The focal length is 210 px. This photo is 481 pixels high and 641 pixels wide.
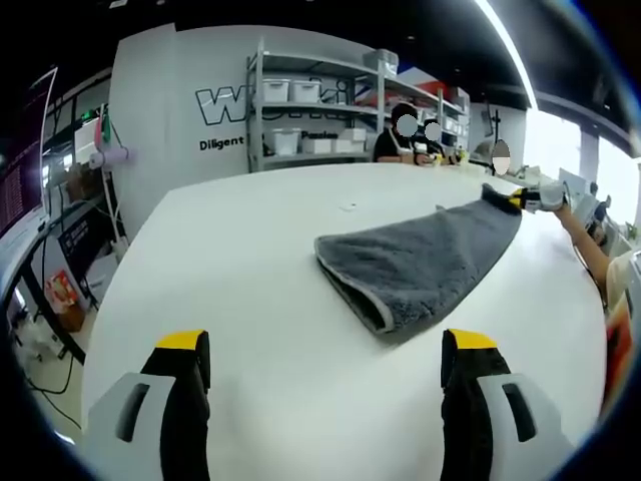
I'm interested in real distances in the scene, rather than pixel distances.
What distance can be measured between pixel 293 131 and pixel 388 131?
3.379 ft

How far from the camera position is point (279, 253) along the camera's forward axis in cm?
28.5

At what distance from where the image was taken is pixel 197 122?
1.813 metres

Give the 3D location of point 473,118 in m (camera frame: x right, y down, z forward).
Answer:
(4.080, -3.347, 4.043)

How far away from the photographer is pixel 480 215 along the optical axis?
40.6 cm

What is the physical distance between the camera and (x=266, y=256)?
10.92 inches

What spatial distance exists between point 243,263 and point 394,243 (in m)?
0.201

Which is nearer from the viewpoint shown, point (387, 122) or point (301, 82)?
point (301, 82)

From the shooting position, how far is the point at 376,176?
2.519 ft

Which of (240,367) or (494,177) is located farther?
(494,177)

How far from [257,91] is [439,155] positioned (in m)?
1.608

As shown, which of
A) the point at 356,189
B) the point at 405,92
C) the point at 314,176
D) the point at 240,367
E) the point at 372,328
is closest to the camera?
the point at 240,367

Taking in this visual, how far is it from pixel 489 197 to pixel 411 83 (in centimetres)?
403.0

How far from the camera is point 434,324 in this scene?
171 millimetres

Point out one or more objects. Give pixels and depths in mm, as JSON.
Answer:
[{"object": "white bench", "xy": [230, 261], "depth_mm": 264}, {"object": "grey towel", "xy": [421, 266], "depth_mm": 233}]

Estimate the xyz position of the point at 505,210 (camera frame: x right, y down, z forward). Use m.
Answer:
(0.549, -0.090, 0.468)

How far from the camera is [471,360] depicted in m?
0.066

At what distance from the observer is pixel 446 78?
10.762ft
